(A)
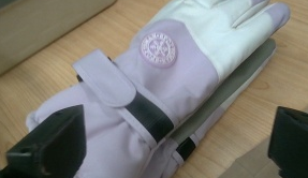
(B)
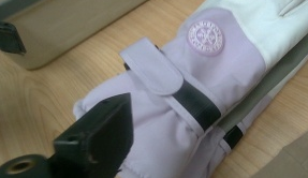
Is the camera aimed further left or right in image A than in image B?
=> right
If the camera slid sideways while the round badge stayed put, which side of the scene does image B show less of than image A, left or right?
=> right
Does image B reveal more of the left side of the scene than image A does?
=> yes
